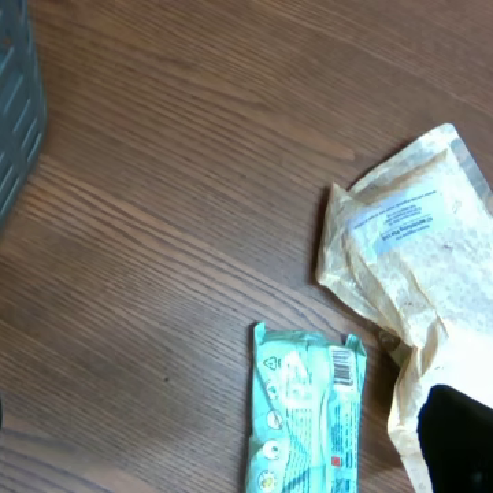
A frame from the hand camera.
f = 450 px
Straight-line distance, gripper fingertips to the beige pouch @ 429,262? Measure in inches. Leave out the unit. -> 9.7
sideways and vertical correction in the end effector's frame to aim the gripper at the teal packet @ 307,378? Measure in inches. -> right by 2.7, down by 5.3
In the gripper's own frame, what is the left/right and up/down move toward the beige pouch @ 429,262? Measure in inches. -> right by 5.8, down by 2.5
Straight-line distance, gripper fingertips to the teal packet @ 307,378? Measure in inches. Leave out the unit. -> 8.5
